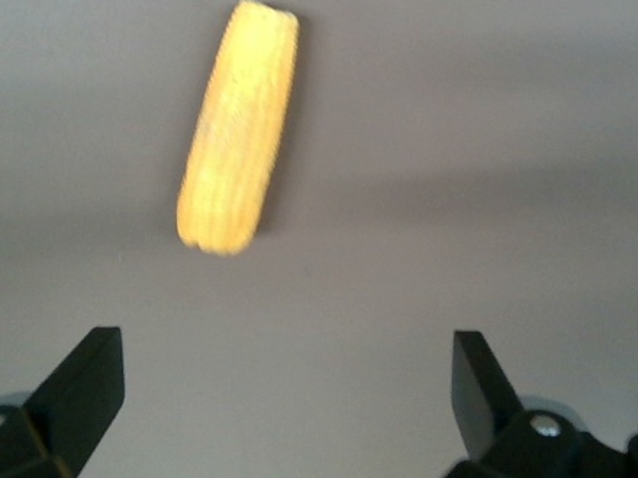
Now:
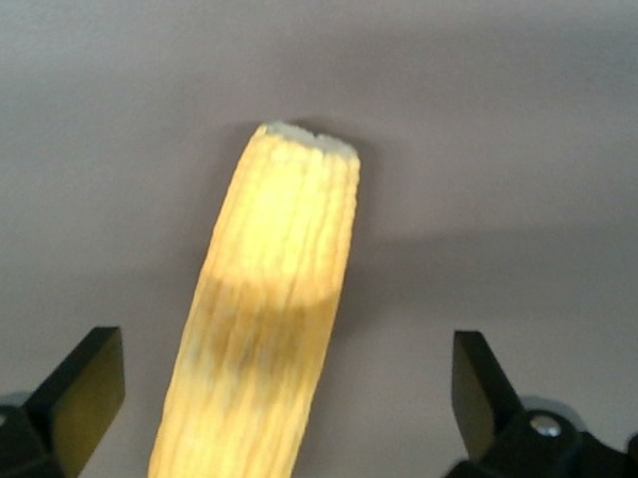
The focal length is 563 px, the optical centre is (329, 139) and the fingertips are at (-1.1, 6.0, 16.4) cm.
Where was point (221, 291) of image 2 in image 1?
[219, 86]
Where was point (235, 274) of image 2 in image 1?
[228, 76]
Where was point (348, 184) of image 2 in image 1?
[290, 30]
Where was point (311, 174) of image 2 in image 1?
[269, 21]
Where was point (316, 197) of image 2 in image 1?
[272, 35]
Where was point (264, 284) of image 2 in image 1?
[243, 80]
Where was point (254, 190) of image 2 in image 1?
[239, 32]
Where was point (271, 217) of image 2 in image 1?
[247, 45]
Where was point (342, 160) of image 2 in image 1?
[287, 16]
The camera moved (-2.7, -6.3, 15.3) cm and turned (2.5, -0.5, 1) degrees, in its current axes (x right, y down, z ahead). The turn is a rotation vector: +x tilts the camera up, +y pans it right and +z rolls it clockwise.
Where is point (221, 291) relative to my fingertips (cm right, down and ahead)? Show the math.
Match in image 1: (219, 86)
Lens distortion: small
Corrected for the turn = (219, 86) rotated by (-2.5, 0.5, -1) degrees = (224, 113)
Shift in y = 113 - 291 = -178 px
Pixels from centre = 113 - 139 = -26 px
Depth = (focal length · move down - pixels from centre · move ahead) / shift = (563 · (-6.3) - (-26) · 15.3) / (-178) = (-3546.9 - (-397.8)) / (-178) = -3149.1 / (-178) = 17.7 cm
Right of the camera = (x - centre x) · depth / focal length = (221 - 329) · 17.7 / 563 = -3.4 cm
Down from the camera = (y - centre y) · depth / focal length = (291 - 139) · 17.7 / 563 = 4.8 cm
Offset = (right, down, depth) - fingertips = (-3.4, 4.8, 17.7) - (-1.1, 6.0, 16.4) = (-2.3, -1.2, 1.3) cm
Would the fingertips close on that exact spot? maybe
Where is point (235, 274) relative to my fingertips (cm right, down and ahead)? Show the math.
Match in image 1: (228, 76)
Lens distortion: small
Corrected for the turn = (228, 76) rotated by (-2.5, 0.5, -1) degrees = (233, 103)
Shift in y = 103 - 274 = -171 px
Pixels from centre = 103 - 139 = -36 px
Depth = (focal length · move down - pixels from centre · move ahead) / shift = (563 · (-6.3) - (-36) · 15.3) / (-171) = (-3546.9 - (-550.8)) / (-171) = -2996.1 / (-171) = 17.5 cm
Right of the camera = (x - centre x) · depth / focal length = (235 - 329) · 17.5 / 563 = -2.9 cm
Down from the camera = (y - centre y) · depth / focal length = (274 - 139) · 17.5 / 563 = 4.2 cm
Offset = (right, down, depth) - fingertips = (-2.9, 4.2, 17.5) - (-1.1, 6.0, 16.4) = (-1.8, -1.8, 1.1) cm
Would the fingertips close on that exact spot? maybe
